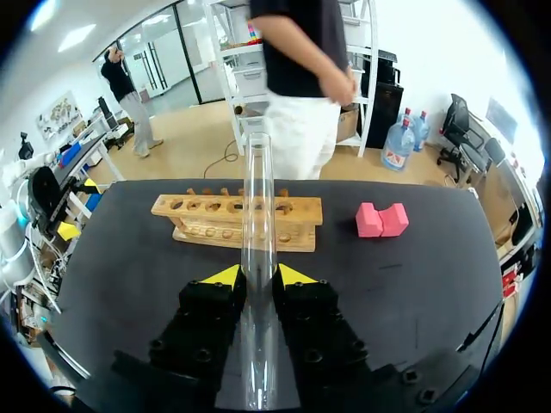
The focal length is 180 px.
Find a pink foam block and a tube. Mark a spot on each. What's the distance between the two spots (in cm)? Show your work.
Pink foam block: at (368, 219), depth ≈ 24.1 cm
Tube: at (259, 262), depth ≈ 10.1 cm
Gap across the image ≈ 15.8 cm
Depth gap = 24.1 - 10.1 = 14.0 cm
Straight-line distance = √(gap across the image² + depth gap²) = √(15.8² + 14.0²) = 21.1 cm
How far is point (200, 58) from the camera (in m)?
2.316
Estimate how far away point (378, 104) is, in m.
1.209
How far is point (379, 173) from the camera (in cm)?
136.2
